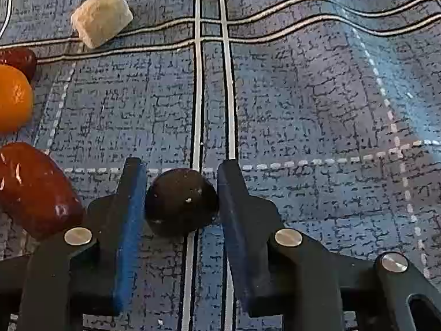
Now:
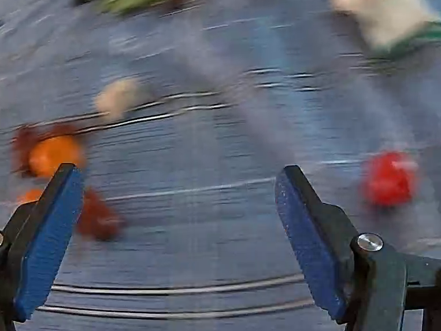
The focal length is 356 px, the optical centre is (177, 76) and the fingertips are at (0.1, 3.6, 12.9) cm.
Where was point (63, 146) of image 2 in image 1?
[9, 79]
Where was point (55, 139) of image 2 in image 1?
out of view
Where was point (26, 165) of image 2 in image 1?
out of view
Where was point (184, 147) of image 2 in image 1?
[192, 96]
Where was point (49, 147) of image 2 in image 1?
out of view
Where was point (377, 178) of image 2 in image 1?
out of view
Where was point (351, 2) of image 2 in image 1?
out of view
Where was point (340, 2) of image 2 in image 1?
out of view
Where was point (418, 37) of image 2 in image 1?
out of view
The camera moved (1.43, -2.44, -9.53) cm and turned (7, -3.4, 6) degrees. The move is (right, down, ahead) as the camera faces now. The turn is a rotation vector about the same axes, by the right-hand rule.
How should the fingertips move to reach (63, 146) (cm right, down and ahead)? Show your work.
In image 1: (9, 79)
Lens distortion: too large to triangulate
Depth by eye ≈ 26.5 cm
Right of the camera ≈ -8.9 cm
Down from the camera ≈ 5.5 cm
From the fingertips = (right, down, depth) − fingertips = (-8.9, 5.5, 26.5) − (0.1, 3.6, 12.9) = (-9.0, 1.9, 13.6) cm
Would closing now pinch that exact spot? no
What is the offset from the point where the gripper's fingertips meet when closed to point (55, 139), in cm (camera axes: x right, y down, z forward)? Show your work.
In image 1: out of view, so can't triangulate
Depth by eye ≈ 26.8 cm
Right of the camera ≈ -9.7 cm
Down from the camera ≈ 5.0 cm
From the fingertips = (right, down, depth) − fingertips = (-9.7, 5.0, 26.8) − (0.1, 3.6, 12.9) = (-9.8, 1.4, 13.9) cm
Would closing now pinch that exact spot? no
